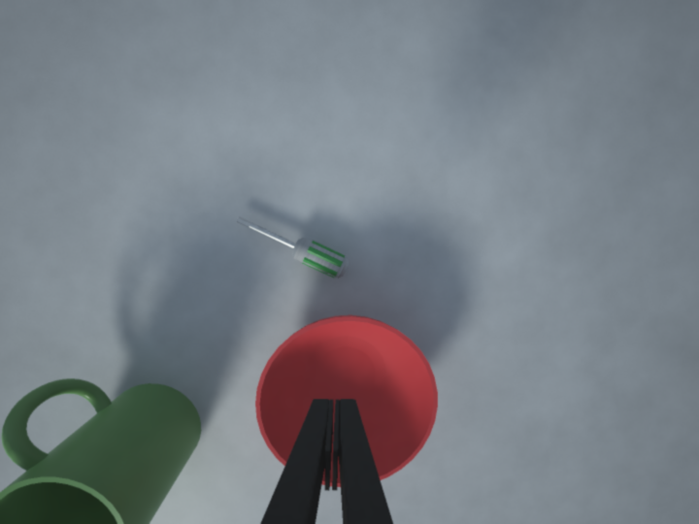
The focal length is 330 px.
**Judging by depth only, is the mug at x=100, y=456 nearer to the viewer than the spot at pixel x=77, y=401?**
Yep

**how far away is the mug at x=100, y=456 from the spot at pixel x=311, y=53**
Approximately 28.9 cm

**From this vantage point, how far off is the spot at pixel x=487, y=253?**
Approximately 26.1 cm

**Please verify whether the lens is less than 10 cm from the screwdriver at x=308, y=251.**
Nope

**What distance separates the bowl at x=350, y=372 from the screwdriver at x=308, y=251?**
Approximately 10.5 cm

